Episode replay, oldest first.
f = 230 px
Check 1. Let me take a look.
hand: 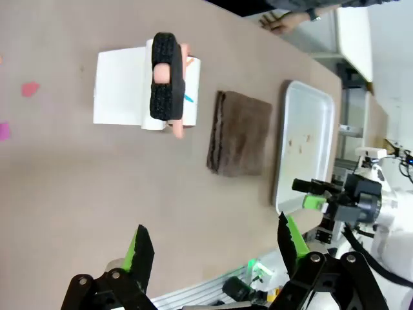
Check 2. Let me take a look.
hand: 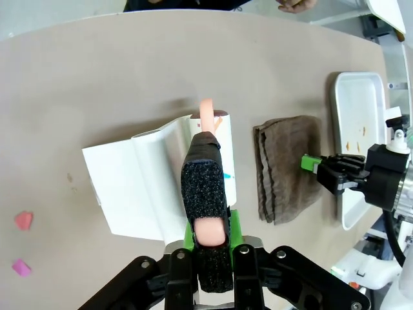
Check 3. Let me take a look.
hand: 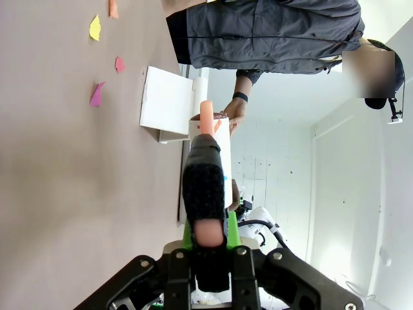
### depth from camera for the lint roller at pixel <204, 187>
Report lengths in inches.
3.7in

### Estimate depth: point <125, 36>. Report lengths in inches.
9.7in

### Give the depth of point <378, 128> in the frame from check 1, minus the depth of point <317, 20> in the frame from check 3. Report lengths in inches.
62.3in

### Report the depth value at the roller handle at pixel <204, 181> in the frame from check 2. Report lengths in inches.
3.8in

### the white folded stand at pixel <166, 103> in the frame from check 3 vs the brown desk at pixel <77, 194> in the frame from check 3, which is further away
the white folded stand

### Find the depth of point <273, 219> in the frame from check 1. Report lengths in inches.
25.7in

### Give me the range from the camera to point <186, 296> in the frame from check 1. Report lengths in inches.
28.1in

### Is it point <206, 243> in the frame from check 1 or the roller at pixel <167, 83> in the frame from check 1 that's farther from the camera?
point <206, 243> in the frame from check 1

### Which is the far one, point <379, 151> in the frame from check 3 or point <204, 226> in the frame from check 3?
point <379, 151> in the frame from check 3

